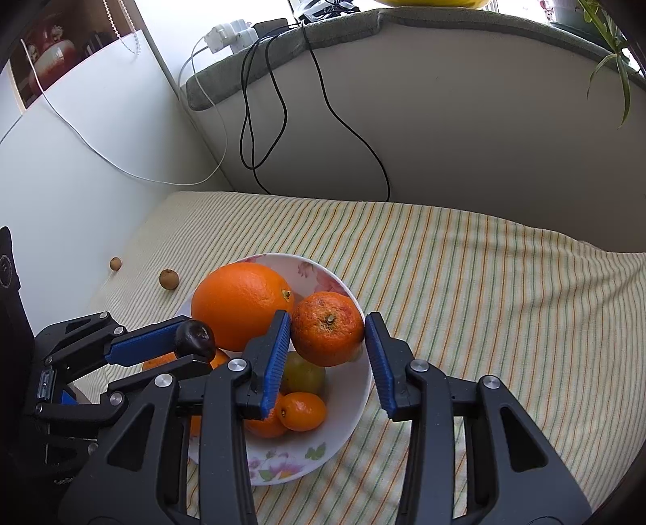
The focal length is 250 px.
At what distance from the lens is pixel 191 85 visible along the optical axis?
368mm

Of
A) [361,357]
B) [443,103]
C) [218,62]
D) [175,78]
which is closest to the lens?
[361,357]

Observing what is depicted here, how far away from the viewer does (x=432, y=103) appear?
249 millimetres

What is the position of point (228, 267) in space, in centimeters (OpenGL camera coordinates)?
(-6.5, -0.7, -16.3)

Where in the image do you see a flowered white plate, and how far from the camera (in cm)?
(351, 404), 12.1 cm

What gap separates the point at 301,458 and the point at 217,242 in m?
0.258

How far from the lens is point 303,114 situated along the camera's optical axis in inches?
13.50

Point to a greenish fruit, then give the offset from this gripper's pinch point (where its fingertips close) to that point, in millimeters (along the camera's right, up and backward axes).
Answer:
(305,376), offset (-12, -34, -6)

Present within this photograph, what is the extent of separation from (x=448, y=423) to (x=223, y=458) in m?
0.058

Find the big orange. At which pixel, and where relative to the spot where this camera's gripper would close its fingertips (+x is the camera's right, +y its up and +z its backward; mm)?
(238, 305), offset (-53, 6, -16)

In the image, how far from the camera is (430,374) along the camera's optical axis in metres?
0.071

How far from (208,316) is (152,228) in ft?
1.190

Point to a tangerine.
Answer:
(327, 335)

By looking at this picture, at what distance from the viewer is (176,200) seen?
16.83 inches

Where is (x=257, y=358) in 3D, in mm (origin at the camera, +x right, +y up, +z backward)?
(-24, -37, -84)

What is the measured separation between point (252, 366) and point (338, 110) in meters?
0.349

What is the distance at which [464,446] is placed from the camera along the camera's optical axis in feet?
0.336

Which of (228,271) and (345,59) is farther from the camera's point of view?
(345,59)

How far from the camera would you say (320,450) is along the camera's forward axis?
0.353 feet

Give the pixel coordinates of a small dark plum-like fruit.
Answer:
(195, 335)

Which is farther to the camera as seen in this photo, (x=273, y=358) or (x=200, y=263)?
(x=200, y=263)

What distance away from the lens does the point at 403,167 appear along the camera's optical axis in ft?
1.163
